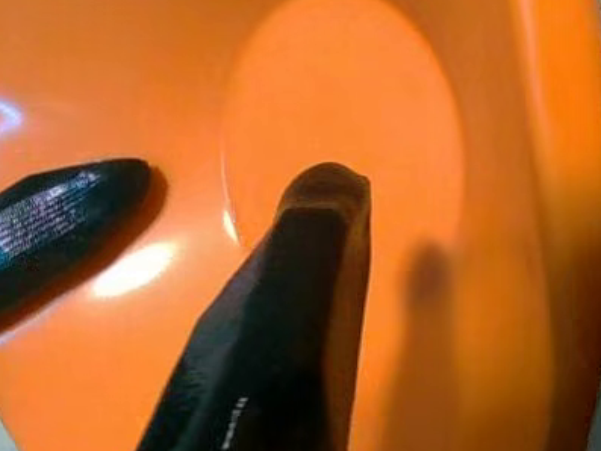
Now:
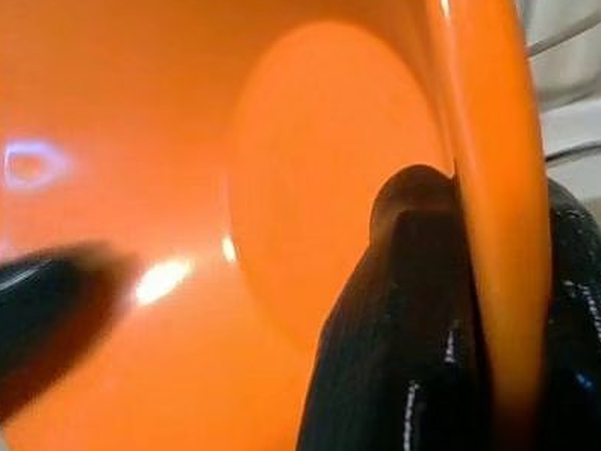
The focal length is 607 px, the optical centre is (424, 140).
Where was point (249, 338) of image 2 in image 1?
hidden
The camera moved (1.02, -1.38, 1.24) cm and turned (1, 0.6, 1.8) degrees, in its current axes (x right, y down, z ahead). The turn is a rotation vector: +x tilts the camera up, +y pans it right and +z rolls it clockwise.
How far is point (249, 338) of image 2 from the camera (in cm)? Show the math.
Match in image 1: hidden, so can't triangulate
Depth by eye ≈ 17.8 cm
